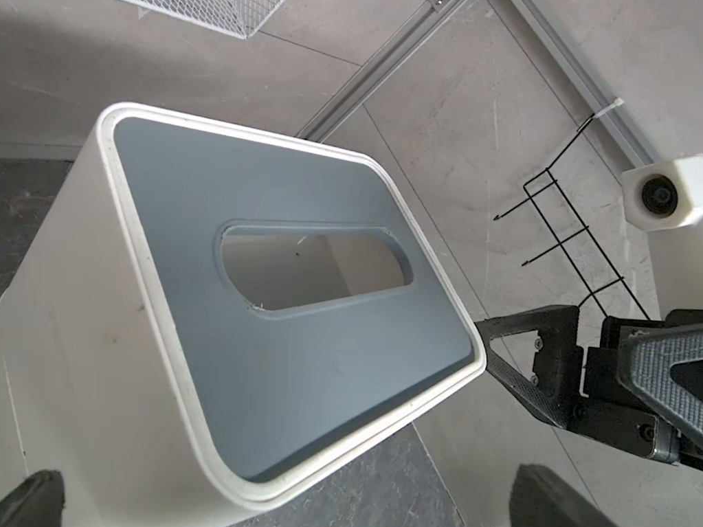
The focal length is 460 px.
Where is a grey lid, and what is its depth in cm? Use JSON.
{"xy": [299, 372], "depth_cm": 14.0}
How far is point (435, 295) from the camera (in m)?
0.23
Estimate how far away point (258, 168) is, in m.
0.18
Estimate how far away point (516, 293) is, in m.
0.72
